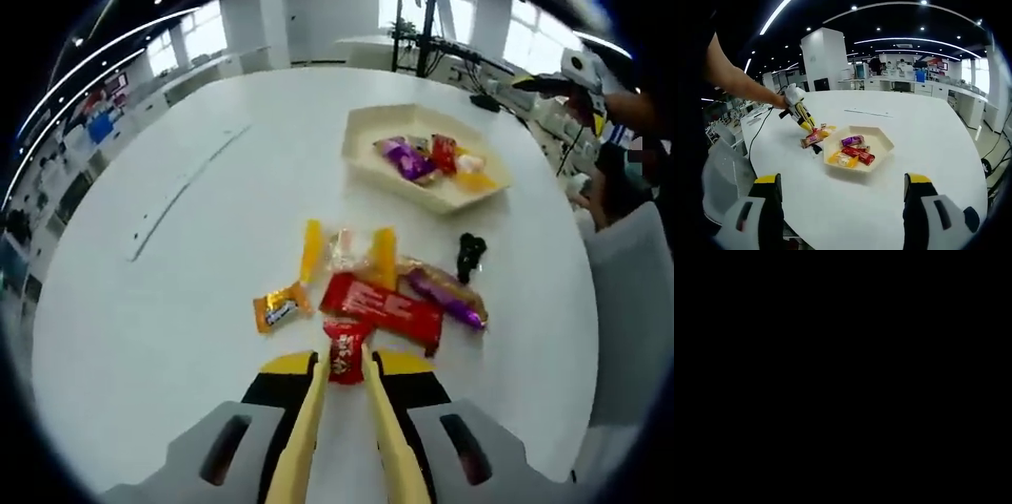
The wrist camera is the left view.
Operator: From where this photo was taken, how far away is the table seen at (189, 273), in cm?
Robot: 17.3
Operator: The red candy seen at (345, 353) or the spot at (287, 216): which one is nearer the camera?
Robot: red candy seen at (345, 353)
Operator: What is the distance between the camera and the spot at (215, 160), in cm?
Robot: 26.1
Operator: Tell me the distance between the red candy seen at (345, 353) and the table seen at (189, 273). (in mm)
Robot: 160
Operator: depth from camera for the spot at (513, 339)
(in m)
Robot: 0.137
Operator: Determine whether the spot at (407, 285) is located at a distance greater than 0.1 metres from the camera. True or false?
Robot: True.
